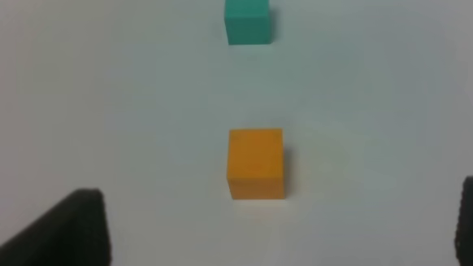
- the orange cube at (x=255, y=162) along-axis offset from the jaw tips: 8.0 in
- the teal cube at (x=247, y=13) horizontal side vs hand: Left
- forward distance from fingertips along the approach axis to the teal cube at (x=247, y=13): 13.2 in
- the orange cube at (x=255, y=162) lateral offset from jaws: 0.2 in to the left
